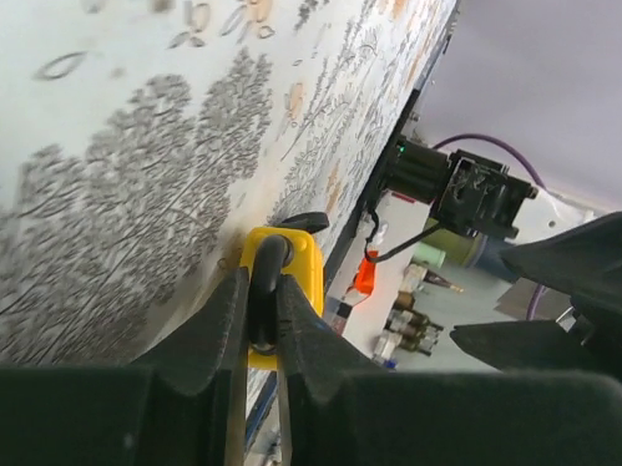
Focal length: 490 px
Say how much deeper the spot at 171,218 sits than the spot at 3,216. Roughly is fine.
0.05m
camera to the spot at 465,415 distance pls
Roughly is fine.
0.03m
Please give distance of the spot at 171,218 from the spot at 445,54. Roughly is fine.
0.75m
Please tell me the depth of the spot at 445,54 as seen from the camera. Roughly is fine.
0.77m
